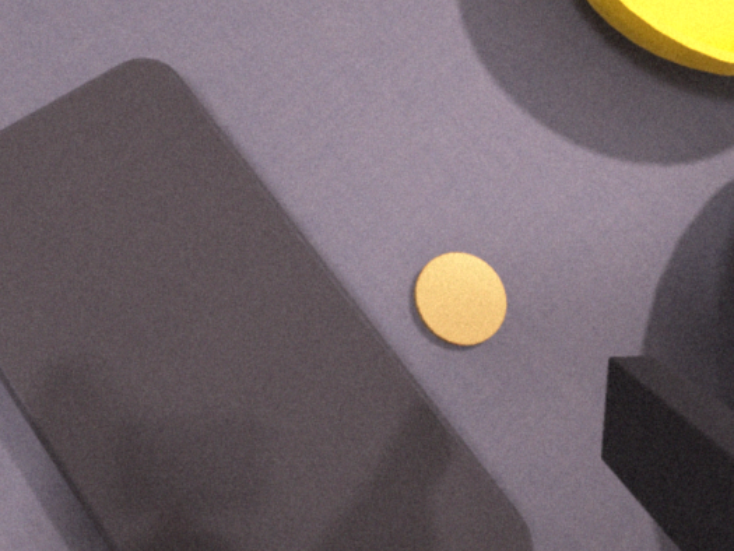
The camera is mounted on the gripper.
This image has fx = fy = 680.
(1) teleop check: sideways distance from claw to the phone?
Solution: Left by 1.8 cm
(2) Quick one: gripper-relative move to the coin, all three components?
Solution: Right by 4.5 cm; up by 0.1 cm; forward by 5.9 cm
(3) if the hand moves 8 cm straight ahead, does it still fall short of the phone
Answer yes or no.
Solution: No
